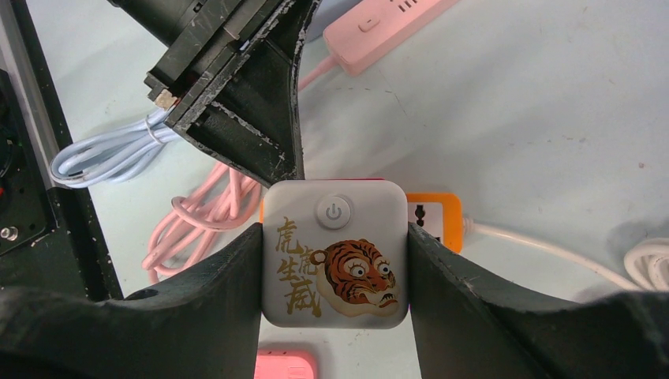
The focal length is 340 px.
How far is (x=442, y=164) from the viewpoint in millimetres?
293

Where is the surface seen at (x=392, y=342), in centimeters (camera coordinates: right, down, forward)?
(4.5, 12.4, 27.7)

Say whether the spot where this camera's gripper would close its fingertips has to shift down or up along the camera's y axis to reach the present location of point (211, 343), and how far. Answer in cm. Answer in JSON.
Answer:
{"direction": "down", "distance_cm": 1.9}

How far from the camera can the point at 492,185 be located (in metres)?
0.285

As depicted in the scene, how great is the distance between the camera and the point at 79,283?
0.320 metres

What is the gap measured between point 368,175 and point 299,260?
0.606ft

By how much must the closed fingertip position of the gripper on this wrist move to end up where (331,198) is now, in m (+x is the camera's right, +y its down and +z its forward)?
(-0.002, -0.014, -0.022)

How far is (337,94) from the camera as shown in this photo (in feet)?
1.037

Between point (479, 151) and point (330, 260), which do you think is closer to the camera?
point (330, 260)

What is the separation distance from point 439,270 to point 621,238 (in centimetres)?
25.9

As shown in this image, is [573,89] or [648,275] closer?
[648,275]

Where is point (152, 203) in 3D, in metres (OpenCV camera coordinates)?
(-0.178, 0.012, 0.325)

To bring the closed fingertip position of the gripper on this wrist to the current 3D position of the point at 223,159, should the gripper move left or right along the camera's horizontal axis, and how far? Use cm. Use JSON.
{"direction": "left", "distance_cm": 5.9}

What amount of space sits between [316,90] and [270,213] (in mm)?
217

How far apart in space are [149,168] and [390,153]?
23.3 cm

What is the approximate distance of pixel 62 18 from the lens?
37.5cm

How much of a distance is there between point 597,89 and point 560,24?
6.7 centimetres

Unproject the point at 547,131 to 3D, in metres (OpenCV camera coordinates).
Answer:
(0.179, -0.050, 0.286)

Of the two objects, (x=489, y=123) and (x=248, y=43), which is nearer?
(x=248, y=43)

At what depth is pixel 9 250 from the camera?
32.9cm

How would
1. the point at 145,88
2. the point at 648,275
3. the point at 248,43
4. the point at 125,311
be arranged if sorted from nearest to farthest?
the point at 125,311
the point at 248,43
the point at 648,275
the point at 145,88

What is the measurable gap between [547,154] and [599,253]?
0.288 feet

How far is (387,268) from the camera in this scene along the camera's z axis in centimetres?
12.5

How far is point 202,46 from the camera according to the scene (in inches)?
5.86

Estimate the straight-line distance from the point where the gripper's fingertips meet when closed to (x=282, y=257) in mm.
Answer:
32

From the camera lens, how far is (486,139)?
29.2 centimetres

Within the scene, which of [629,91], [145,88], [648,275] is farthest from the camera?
[145,88]
